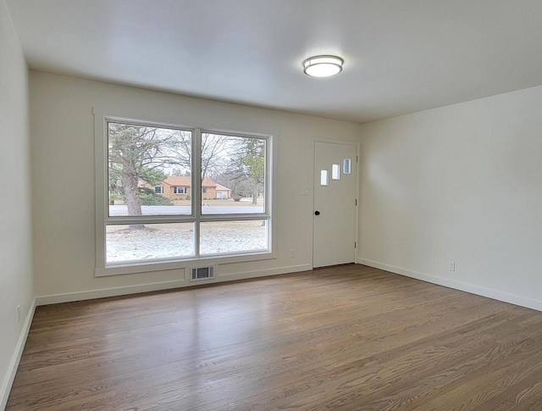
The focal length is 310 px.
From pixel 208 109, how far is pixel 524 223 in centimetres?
412

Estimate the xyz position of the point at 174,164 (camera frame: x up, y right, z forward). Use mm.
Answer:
(537, -1270, 4121)

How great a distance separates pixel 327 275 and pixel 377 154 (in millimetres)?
2253

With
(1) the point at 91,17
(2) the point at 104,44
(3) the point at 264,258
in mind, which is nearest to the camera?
(1) the point at 91,17

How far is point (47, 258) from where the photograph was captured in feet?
11.2

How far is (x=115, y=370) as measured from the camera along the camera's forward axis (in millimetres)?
2215

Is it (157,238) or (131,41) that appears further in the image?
(157,238)

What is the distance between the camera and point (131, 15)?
2.21 meters

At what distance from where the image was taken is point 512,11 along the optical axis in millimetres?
2092

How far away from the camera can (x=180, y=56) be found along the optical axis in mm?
2855

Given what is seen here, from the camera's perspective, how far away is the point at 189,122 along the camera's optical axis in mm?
4129

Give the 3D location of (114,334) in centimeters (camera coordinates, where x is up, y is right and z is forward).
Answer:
(-114, -139, 277)

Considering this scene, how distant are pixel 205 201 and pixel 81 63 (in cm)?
209

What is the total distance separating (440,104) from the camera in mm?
4266

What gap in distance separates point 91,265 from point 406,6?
394cm

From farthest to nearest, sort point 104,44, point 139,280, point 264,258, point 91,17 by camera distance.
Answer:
point 264,258
point 139,280
point 104,44
point 91,17

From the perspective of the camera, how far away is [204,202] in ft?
14.3

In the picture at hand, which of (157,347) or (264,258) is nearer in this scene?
(157,347)

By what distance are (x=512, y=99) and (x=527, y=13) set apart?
1927 millimetres

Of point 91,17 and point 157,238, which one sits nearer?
point 91,17

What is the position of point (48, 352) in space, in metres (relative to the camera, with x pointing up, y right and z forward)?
(-1.15, -1.73, 2.43)

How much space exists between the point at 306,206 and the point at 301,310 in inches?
82.9

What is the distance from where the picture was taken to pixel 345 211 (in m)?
5.60
